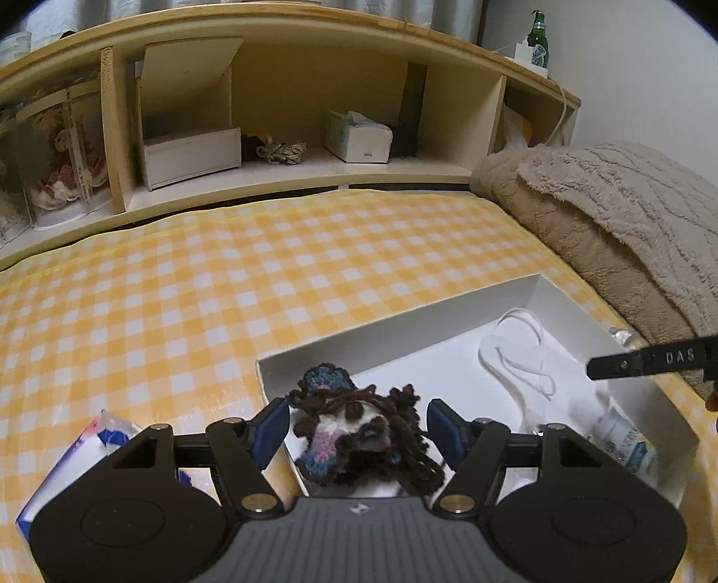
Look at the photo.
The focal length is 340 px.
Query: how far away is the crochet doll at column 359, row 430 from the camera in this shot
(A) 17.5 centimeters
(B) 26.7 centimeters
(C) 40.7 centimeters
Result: A
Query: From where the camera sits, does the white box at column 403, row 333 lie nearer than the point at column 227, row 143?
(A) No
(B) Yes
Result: B
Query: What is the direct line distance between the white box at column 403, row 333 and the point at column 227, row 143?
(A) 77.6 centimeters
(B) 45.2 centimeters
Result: B
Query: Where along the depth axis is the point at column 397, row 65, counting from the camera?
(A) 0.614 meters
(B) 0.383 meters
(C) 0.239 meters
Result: A
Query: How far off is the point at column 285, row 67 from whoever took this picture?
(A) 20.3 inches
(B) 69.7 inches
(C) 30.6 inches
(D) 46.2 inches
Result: A
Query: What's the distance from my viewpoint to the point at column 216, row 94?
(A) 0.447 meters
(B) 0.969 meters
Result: A
